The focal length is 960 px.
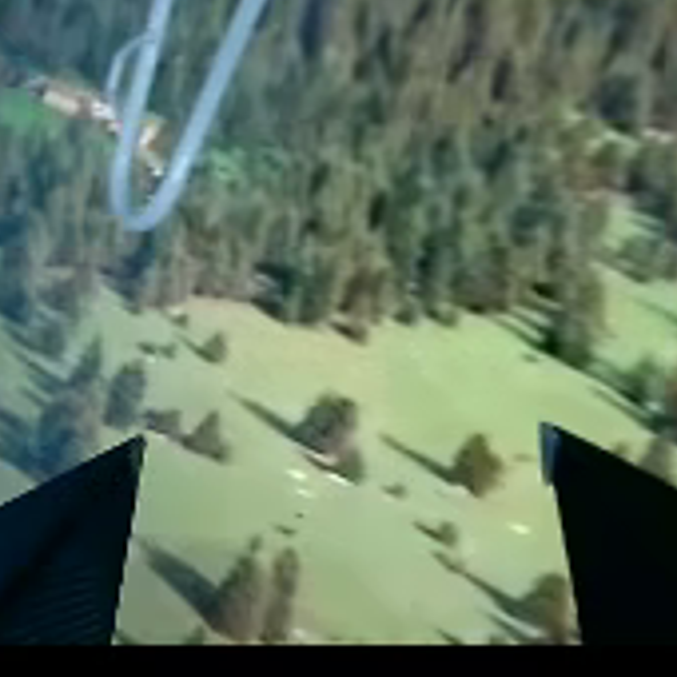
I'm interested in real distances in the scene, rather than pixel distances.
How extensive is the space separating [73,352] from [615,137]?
0.650 ft

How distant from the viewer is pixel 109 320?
13.29 inches

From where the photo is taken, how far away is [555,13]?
1.000ft

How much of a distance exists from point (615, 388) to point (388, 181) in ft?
0.325

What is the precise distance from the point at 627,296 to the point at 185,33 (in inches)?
6.88

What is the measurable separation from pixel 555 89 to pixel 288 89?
0.289 ft

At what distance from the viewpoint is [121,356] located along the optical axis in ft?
1.105

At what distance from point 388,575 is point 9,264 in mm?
175

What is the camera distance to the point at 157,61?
335 millimetres

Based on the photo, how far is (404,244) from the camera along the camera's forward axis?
1.037ft

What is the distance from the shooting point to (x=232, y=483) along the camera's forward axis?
330 millimetres

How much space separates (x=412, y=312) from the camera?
1.037 ft

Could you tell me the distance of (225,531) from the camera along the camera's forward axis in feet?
1.085

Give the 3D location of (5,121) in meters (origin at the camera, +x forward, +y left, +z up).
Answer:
(0.348, 0.122, 0.080)

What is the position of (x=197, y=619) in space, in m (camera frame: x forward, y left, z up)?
(0.333, 0.049, -0.098)

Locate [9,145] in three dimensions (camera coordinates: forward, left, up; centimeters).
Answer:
(34.8, 12.1, 7.1)

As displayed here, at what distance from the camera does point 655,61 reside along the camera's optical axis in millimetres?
299

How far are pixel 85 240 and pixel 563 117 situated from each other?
0.169m
